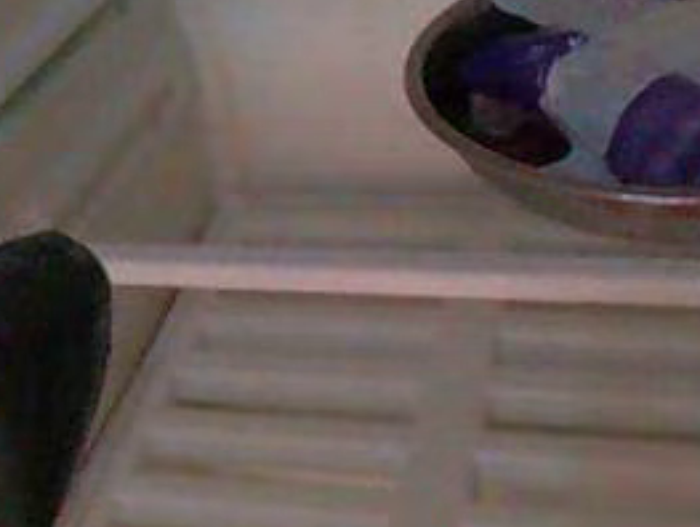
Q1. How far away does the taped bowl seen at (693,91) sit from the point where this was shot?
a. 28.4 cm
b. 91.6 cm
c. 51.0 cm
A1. a

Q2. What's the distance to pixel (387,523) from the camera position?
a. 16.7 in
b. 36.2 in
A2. a

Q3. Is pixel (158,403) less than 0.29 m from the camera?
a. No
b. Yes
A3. a

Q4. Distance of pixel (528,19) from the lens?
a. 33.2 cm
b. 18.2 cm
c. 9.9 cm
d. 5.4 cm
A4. a

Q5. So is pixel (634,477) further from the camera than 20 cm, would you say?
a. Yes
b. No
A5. a

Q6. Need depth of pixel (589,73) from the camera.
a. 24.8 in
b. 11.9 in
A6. b

